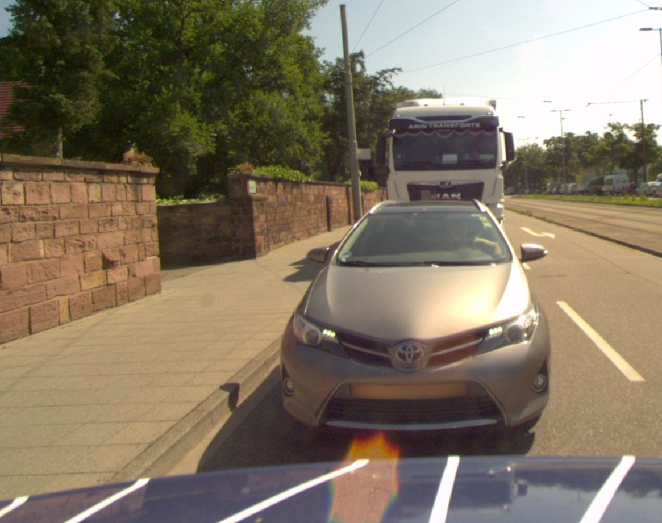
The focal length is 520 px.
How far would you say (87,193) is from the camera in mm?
7537

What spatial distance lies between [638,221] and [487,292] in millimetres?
19266

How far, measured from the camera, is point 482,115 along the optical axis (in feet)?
33.5

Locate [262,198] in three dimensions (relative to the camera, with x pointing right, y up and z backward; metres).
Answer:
(-1.57, 1.70, -14.23)

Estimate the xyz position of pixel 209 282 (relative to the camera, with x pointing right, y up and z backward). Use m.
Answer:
(-2.17, -0.35, -11.17)

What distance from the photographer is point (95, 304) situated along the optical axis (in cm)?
770

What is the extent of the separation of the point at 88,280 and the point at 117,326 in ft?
2.27

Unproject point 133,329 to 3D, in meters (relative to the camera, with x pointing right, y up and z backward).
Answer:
(-2.24, -0.77, -7.25)

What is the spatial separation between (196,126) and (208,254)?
42.5 ft

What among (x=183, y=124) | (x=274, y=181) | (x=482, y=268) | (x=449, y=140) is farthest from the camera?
(x=183, y=124)

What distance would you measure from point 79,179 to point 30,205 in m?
0.80

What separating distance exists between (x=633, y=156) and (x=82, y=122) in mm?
58493

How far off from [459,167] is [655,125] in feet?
196

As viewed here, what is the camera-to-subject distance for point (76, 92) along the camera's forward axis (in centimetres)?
1553

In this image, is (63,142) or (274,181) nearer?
(274,181)

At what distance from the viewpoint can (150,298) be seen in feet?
29.1

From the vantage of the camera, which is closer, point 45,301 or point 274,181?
point 45,301

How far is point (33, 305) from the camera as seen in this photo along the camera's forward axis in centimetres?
675

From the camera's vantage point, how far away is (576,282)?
8339 mm

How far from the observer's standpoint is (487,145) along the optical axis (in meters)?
11.8

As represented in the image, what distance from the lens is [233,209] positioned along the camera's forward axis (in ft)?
43.8

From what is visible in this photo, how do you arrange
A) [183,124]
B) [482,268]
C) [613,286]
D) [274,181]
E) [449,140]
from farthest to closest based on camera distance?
1. [183,124]
2. [274,181]
3. [449,140]
4. [613,286]
5. [482,268]

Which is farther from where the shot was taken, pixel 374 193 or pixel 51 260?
pixel 374 193
